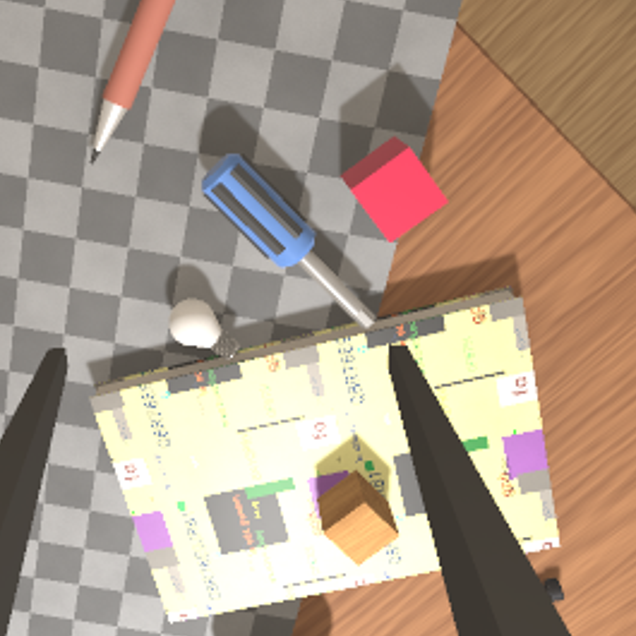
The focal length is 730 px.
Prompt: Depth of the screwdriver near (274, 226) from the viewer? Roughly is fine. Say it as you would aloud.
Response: three hundred forty millimetres

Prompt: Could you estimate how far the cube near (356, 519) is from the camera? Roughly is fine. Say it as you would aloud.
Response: three hundred eighty-eight millimetres

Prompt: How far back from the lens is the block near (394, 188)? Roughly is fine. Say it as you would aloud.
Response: three hundred thirty-three millimetres

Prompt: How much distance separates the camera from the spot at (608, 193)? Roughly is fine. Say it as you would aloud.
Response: three hundred eighty-three millimetres

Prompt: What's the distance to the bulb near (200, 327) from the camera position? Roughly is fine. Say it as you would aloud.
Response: three hundred fifty-eight millimetres

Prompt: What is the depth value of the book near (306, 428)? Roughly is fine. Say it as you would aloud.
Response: three hundred ninety-six millimetres

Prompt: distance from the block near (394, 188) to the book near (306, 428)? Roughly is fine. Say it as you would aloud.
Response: one hundred thirty-nine millimetres

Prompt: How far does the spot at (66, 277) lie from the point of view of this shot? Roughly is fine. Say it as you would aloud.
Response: three hundred sixty-three millimetres

